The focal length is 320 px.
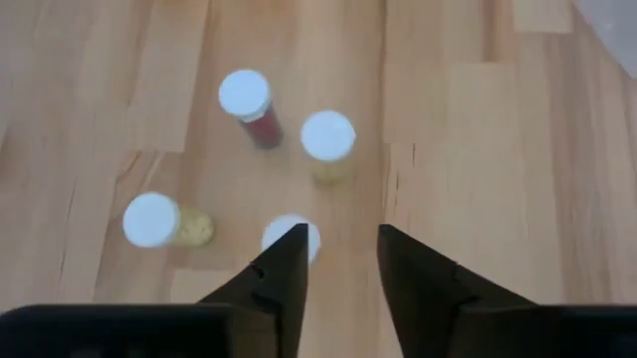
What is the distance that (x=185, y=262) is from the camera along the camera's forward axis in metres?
0.211

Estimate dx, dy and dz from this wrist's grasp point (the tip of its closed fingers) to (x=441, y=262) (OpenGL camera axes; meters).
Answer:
(0.019, -0.001, 0.033)

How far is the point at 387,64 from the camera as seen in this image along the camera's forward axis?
0.772ft

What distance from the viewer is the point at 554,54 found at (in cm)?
23.0

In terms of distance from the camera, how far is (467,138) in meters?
0.220

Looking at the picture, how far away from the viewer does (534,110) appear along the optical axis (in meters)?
0.221

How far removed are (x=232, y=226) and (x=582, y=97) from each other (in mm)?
256

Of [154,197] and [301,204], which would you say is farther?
[301,204]

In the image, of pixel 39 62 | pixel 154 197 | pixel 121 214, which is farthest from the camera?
pixel 39 62

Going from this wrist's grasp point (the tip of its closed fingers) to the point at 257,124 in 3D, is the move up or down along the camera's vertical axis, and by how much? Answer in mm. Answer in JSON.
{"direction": "up", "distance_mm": 50}

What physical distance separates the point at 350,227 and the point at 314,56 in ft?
0.422

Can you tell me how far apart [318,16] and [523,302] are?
0.797 ft

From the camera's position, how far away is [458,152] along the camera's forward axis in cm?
21.8

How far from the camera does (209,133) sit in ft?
0.757

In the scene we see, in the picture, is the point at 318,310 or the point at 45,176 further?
the point at 45,176

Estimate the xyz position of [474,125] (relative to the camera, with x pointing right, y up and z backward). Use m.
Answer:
(0.109, 0.038, -0.222)

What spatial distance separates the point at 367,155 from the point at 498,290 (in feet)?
0.533

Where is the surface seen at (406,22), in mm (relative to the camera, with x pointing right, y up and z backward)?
(68, 119, -242)

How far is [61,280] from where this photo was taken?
0.213 m

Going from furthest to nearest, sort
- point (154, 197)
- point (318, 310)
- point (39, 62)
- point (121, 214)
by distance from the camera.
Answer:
point (39, 62)
point (121, 214)
point (318, 310)
point (154, 197)

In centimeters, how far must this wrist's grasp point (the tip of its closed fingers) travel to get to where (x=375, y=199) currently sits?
10.9

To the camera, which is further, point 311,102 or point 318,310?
point 311,102

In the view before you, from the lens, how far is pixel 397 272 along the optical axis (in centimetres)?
8.7

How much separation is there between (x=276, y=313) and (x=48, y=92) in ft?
0.939

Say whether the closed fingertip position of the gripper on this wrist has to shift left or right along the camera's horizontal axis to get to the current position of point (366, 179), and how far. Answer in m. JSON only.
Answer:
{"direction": "right", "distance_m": 0.023}

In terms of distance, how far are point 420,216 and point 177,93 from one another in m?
0.194

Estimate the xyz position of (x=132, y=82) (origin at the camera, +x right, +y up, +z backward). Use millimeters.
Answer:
(-139, 75, -243)
